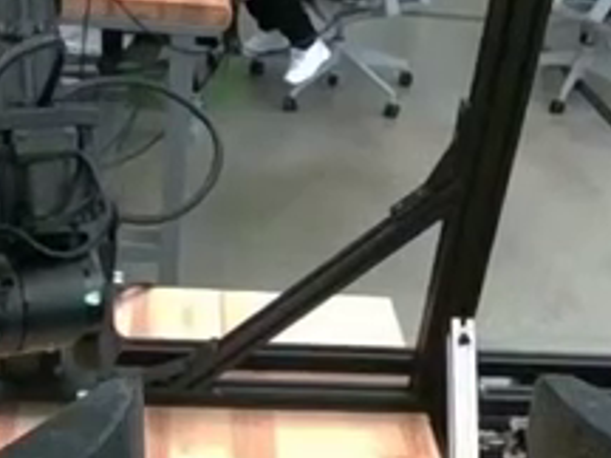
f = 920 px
[request] Need the camera-distance difference: point (312, 63) minus point (63, 445). Give it in metres. Digits only.
[reply] 3.47
[request] What's the z-distance of point (323, 241) from the camera? Give it in metres. Digits only.
[reply] 2.75
[request] Work out whether point (227, 103) or point (301, 221) is the more distant one.
[reply] point (227, 103)
[request] Next, the distance between point (323, 241) and point (312, 162). Give it in metres. Digits only.
[reply] 0.52
[request] Let me check the distance from point (561, 139) to point (227, 103). Give it in metres. Digits only.
[reply] 1.31
[request] the depth at point (561, 139)? Give it in metres. Digits only.
[reply] 3.64
[request] What's the depth to point (312, 162)? Give it in metres. Digits only.
[reply] 3.19
